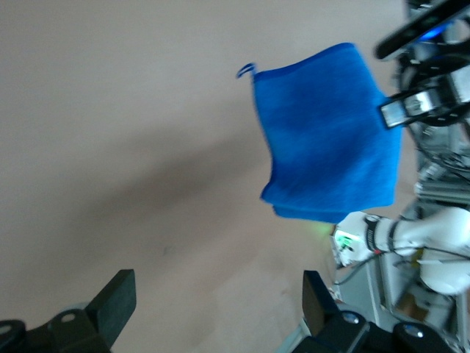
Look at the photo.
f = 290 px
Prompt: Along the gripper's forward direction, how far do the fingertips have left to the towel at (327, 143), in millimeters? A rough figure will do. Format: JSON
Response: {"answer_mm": 169}

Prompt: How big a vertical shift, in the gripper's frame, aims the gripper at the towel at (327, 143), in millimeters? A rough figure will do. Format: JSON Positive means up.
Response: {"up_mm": 89}

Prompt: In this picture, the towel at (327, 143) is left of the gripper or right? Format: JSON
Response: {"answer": "right"}

